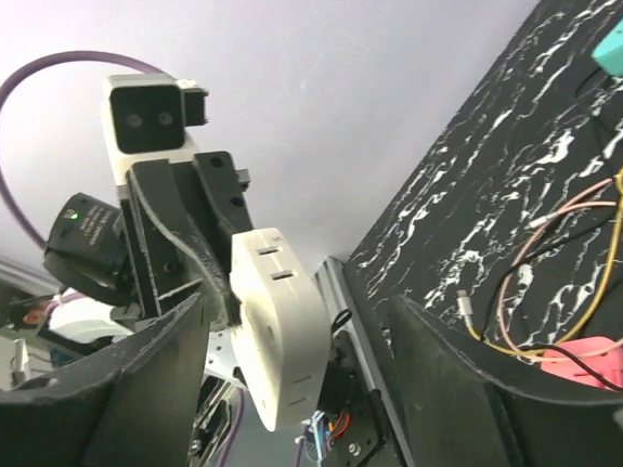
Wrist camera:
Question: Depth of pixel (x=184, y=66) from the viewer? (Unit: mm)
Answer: 640mm

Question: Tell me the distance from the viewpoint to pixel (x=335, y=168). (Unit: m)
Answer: 0.740m

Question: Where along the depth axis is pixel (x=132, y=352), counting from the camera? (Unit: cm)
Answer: 9.1cm

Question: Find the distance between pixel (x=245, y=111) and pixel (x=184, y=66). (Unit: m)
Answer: 0.109m

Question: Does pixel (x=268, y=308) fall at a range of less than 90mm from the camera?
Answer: No

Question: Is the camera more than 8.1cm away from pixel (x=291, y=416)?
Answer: Yes

